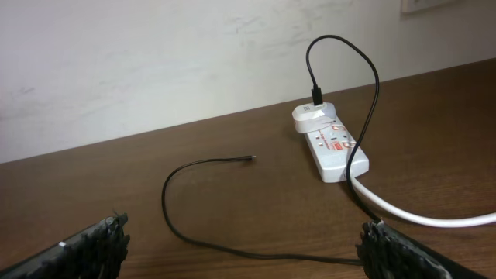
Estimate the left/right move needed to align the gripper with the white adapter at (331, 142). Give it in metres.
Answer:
Estimate: 0.127 meters to the right.
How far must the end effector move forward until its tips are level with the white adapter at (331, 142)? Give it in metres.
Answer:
0.272 meters forward.
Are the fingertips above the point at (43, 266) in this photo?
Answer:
Yes.
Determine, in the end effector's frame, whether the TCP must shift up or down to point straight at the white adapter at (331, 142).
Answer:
Move down.
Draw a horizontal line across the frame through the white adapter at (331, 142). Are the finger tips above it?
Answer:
No.
